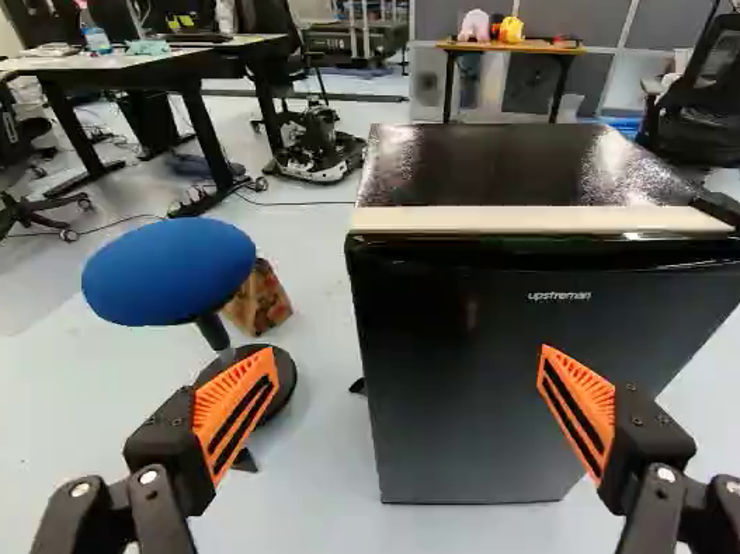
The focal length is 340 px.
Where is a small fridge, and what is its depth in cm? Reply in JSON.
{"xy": [504, 240], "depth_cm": 33.7}
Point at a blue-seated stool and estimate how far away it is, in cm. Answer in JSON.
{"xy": [170, 272], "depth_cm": 68.4}
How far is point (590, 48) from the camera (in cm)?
243.4
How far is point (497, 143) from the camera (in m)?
0.54
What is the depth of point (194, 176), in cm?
232.4
